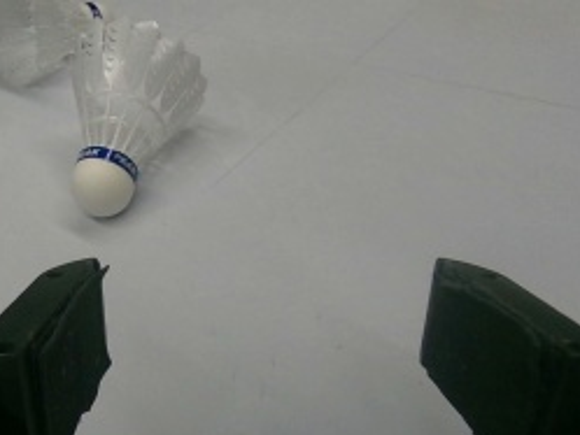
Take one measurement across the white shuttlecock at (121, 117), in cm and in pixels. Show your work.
Real size ~ 4.8 cm
Edges: (80, 117), (189, 117)
Size in the image = 189 - 80 = 109 px
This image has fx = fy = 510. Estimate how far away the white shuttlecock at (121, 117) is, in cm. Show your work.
Distance from the camera = focal length * real size / size in the image = 510 * 4.8 / 109 = 22.5 cm
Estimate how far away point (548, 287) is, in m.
0.164
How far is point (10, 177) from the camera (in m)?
0.241
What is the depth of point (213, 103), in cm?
27.0
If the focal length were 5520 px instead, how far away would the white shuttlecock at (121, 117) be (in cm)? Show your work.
Distance from the camera = focal length * real size / size in the image = 5520 * 4.8 / 109 = 243.1 cm
